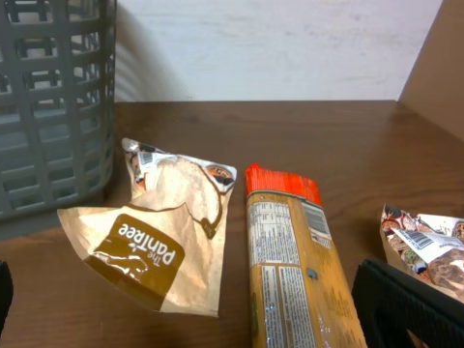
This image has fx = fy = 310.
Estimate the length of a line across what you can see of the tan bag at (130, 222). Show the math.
Physical size ~ 16.4 cm
Edges: (58, 213), (224, 236)
Apparent size = sqrt((224 - 58)**2 + (236 - 213)**2) = 168 px
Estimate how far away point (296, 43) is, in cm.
58.0
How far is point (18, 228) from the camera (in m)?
0.314
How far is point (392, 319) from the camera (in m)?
0.081
